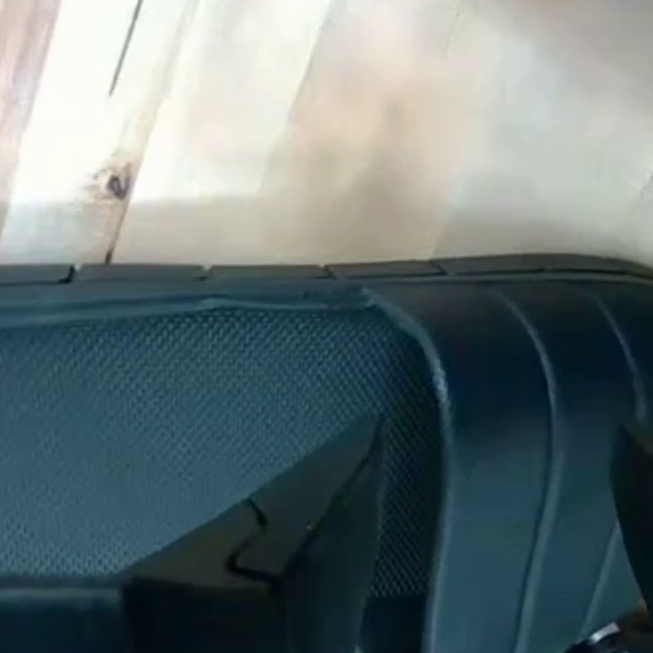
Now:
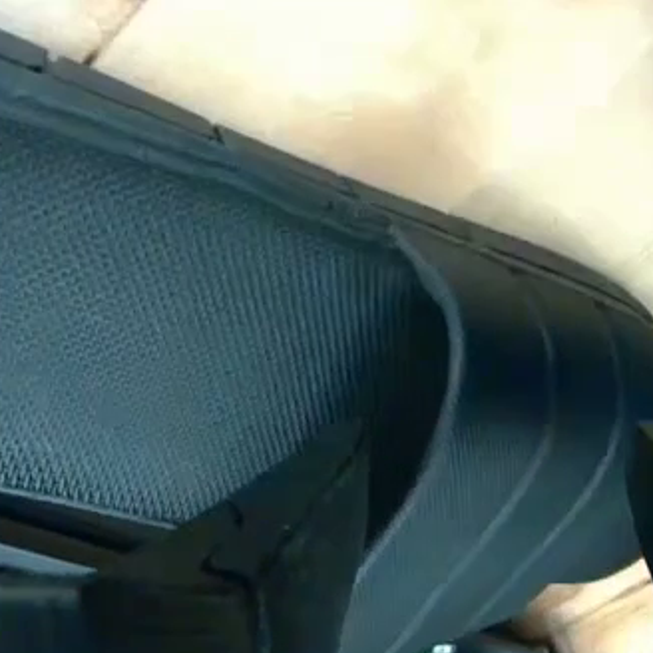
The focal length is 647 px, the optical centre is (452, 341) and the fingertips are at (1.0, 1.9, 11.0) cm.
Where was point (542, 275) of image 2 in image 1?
[514, 278]
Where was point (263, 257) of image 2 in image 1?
[269, 353]
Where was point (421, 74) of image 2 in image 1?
[352, 158]
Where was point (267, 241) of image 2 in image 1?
[267, 339]
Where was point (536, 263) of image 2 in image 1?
[507, 270]
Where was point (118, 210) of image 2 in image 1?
[146, 358]
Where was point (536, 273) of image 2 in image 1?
[508, 279]
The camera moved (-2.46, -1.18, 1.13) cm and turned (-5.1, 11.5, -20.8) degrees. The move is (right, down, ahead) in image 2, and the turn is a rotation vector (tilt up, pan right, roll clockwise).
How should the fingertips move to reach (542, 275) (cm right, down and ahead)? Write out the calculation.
In image 1: (514, 278)
Lens distortion: small
Without the rotation = (514, 278) rotated by (5.1, -11.5, 20.8) degrees = (415, 224)
Disparity in x = 415 - 542 = -127 px
Pixels from centre = 415 - 452 = -37 px
Depth = (focal length * move right - pixels from centre * move ahead) / disparity = (647 * (-2.46) - (-37) * 1.13) / (-127) = (-1591.62 - (-41.81)) / (-127) = -1549.81 / (-127) = 12.2 cm
Right of the camera = (x - centre x) * depth / focal length = (542 - 452) * 12.2 / 647 = 1.7 cm
Down from the camera = (y - centre y) * depth / focal length = (275 - 341) * 12.2 / 647 = -1.2 cm
Offset = (right, down, depth) - fingertips = (1.7, -1.2, 12.2) - (1.0, 1.9, 11.0) = (0.7, -3.1, 1.2) cm
Between the fingers? no
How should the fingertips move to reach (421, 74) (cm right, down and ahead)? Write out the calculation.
In image 1: (352, 158)
Lens distortion: small
Without the rotation = (352, 158) rotated by (5.1, -11.5, 20.8) degrees = (300, 36)
Disparity in x = 300 - 421 = -121 px
Pixels from centre = 300 - 452 = -152 px
Depth = (focal length * move right - pixels from centre * move ahead) / disparity = (647 * (-2.46) - (-152) * 1.13) / (-121) = (-1591.62 - (-171.76)) / (-121) = -1419.86 / (-121) = 11.7 cm
Right of the camera = (x - centre x) * depth / focal length = (421 - 452) * 11.7 / 647 = -0.6 cm
Down from the camera = (y - centre y) * depth / focal length = (74 - 341) * 11.7 / 647 = -4.8 cm
Offset = (right, down, depth) - fingertips = (-0.6, -4.8, 11.7) - (1.0, 1.9, 11.0) = (-1.6, -6.7, 0.7) cm
Between the fingers? no
